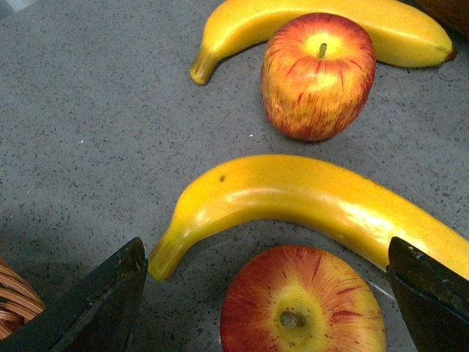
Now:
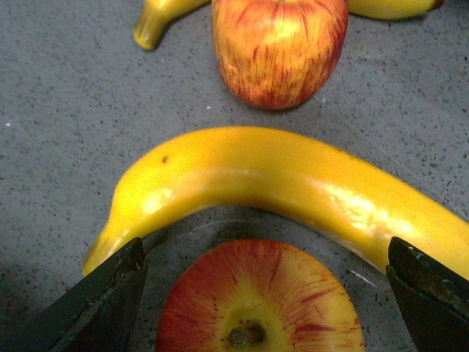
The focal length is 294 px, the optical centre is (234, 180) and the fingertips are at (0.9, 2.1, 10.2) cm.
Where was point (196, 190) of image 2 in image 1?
[246, 205]
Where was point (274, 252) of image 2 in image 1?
[315, 255]
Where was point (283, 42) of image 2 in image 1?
[324, 90]
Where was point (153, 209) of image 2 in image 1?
[210, 218]
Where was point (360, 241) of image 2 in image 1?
[381, 254]
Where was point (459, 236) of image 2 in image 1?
[465, 254]
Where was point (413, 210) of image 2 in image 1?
[426, 230]
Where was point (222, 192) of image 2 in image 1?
[267, 208]
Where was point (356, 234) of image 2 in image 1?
[378, 247]
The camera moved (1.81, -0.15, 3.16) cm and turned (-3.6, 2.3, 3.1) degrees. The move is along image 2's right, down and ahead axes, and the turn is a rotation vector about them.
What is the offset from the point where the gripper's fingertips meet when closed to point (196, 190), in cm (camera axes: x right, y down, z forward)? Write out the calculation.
Same point in image 1: (246, 205)
Lens distortion: small
Without the rotation = (246, 205) rotated by (3.6, -2.3, -3.1) degrees = (235, 186)
Disparity in x = 235 - 196 = 39 px
Pixels from centre = 235 - 234 = 1 px
Depth = (focal length · move right - pixels from centre · move ahead) / disparity = (294 · 1.81 - 1 · 3.16) / 39 = (532.14 - 3.16) / 39 = 528.98 / 39 = 13.6 cm
Right of the camera = (x - centre x) · depth / focal length = (196 - 234) · 13.6 / 294 = -1.8 cm
Down from the camera = (y - centre y) · depth / focal length = (190 - 180) · 13.6 / 294 = 0.5 cm
From the fingertips = (right, down, depth) - fingertips = (-1.8, 0.5, 13.6) - (0.9, 2.1, 10.2) = (-2.7, -1.6, 3.4) cm
Is that point where the fingertips would close? no
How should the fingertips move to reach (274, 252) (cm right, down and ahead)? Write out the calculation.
Same point in image 1: (315, 255)
Lens distortion: small
Without the rotation = (315, 255) rotated by (3.6, -2.3, -3.1) degrees = (305, 231)
Disparity in x = 305 - 274 = 31 px
Pixels from centre = 305 - 234 = 71 px
Depth = (focal length · move right - pixels from centre · move ahead) / disparity = (294 · 1.81 - 71 · 3.16) / 31 = (532.14 - 224.36) / 31 = 307.78 / 31 = 9.9 cm
Right of the camera = (x - centre x) · depth / focal length = (274 - 234) · 9.9 / 294 = 1.3 cm
Down from the camera = (y - centre y) · depth / focal length = (252 - 180) · 9.9 / 294 = 2.4 cm
From the fingertips = (right, down, depth) - fingertips = (1.3, 2.4, 9.9) - (0.9, 2.1, 10.2) = (0.4, 0.3, -0.3) cm
Is that point where the fingertips would close? yes
